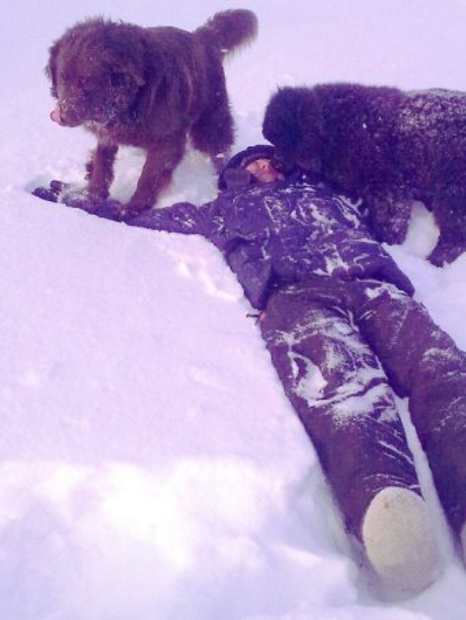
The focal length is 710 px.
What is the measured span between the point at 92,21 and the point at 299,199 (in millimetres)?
1119

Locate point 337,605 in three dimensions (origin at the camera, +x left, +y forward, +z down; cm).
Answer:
(-25, 174, 70)

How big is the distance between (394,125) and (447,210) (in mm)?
452

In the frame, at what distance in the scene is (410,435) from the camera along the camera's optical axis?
89.2 inches

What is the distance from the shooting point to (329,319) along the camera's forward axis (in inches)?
95.7

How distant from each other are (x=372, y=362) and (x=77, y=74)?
1.57 meters

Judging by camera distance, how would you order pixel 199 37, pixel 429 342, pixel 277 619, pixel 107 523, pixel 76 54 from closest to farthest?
pixel 277 619
pixel 107 523
pixel 429 342
pixel 76 54
pixel 199 37

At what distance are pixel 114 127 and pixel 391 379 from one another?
1.53m

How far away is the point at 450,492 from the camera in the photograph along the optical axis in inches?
78.5

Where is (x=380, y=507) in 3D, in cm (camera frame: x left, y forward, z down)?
(-37, 179, 49)

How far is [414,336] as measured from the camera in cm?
236

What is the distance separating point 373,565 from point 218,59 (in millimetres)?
2626

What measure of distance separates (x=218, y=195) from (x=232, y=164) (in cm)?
15

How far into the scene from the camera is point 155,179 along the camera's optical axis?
3.18 metres

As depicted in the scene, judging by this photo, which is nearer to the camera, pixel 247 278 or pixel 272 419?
pixel 272 419

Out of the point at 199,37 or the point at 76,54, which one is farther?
the point at 199,37

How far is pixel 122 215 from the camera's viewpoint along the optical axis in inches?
121

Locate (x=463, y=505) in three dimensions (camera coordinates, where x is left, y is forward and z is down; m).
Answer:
(-0.62, 1.93, 0.52)

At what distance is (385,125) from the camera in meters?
3.12

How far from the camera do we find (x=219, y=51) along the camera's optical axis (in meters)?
3.65

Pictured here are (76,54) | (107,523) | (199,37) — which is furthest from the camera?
(199,37)

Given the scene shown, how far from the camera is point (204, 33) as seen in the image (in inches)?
142

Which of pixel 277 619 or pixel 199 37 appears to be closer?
pixel 277 619
